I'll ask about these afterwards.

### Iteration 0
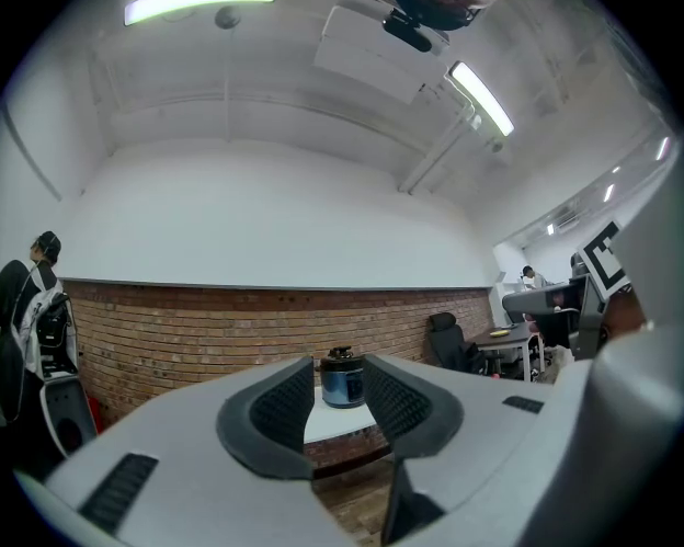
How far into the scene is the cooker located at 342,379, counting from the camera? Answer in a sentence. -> The camera sees the cooker located at 342,379 at a depth of 0.7 m.
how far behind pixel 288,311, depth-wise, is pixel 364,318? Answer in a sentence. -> From the viewpoint, pixel 364,318 is farther than pixel 288,311 by approximately 0.2 m.
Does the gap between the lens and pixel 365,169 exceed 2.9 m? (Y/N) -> N.

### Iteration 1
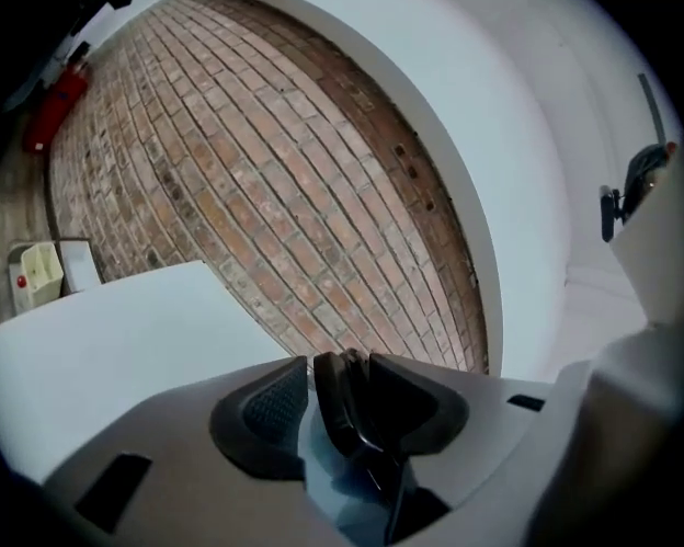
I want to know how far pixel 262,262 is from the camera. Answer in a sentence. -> Measured from the camera, pixel 262,262 is 0.4 m away.

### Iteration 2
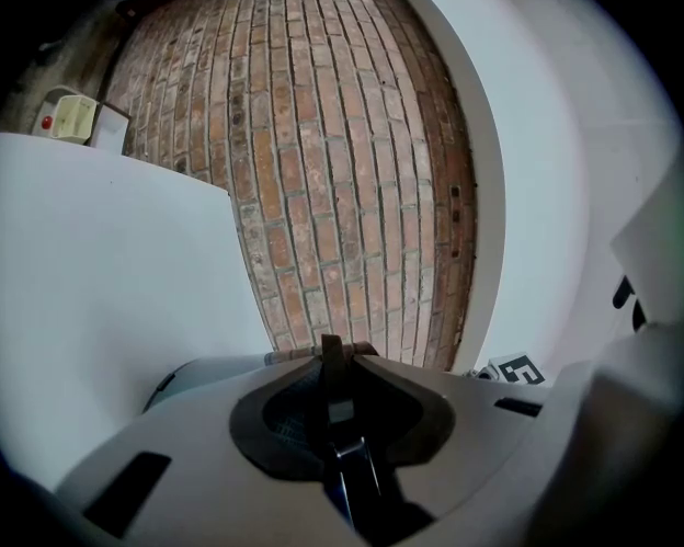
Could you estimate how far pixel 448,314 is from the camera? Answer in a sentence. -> From the viewpoint of this photo, pixel 448,314 is 0.5 m away.
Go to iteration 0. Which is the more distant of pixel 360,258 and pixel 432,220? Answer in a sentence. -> Between pixel 432,220 and pixel 360,258, the one that lies farther from the camera is pixel 432,220.

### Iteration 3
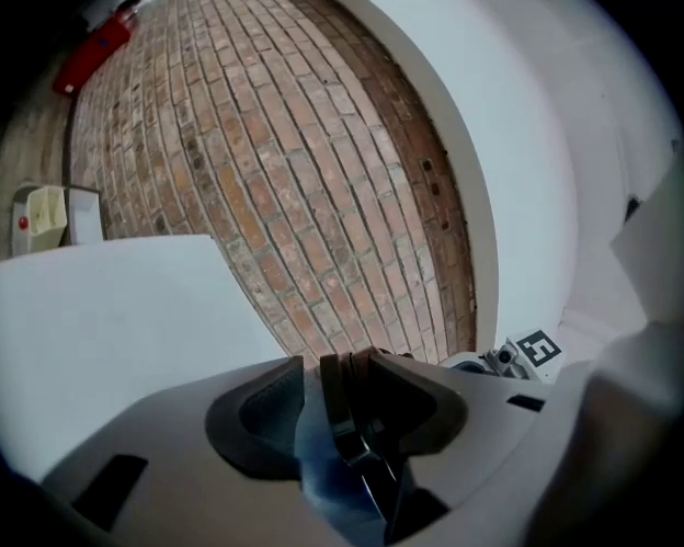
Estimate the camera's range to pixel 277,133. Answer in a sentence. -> From where the picture was taken, pixel 277,133 is about 0.3 m away.
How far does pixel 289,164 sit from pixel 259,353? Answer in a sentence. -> Going straight from pixel 259,353 to pixel 289,164 covers 0.4 m.
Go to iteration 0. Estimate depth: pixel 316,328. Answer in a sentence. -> The distance between the lens and pixel 316,328 is 1.1 m.
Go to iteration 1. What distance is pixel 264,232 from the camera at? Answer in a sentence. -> Judging by eye, pixel 264,232 is 0.4 m from the camera.
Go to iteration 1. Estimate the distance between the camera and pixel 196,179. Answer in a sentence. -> Measured from the camera, pixel 196,179 is 0.3 m away.
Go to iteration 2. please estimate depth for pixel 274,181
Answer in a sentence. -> The depth of pixel 274,181 is 0.3 m.
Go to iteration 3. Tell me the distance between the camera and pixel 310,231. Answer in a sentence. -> From where the picture was taken, pixel 310,231 is about 0.4 m away.
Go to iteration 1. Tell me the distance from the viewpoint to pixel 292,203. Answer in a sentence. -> The distance from the camera to pixel 292,203 is 0.4 m.
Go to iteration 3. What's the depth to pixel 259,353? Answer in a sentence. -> The z-distance from the camera to pixel 259,353 is 0.3 m.
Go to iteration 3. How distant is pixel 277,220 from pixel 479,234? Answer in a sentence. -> The distance from pixel 479,234 to pixel 277,220 is 0.6 m.
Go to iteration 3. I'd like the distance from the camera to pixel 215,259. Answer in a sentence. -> The camera is separated from pixel 215,259 by 0.3 m.
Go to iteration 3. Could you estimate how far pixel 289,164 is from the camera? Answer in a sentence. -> Pixel 289,164 is at a depth of 0.3 m.
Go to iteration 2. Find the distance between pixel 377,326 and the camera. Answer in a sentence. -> Pixel 377,326 has a depth from the camera of 0.5 m.
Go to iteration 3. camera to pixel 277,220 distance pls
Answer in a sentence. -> Pixel 277,220 is at a depth of 0.4 m.
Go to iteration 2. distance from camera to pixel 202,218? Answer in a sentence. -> From the lens, pixel 202,218 is about 0.2 m away.
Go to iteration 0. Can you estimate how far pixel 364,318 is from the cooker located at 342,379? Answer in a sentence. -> Measured point to point, the cooker located at 342,379 and pixel 364,318 are 0.7 m apart.
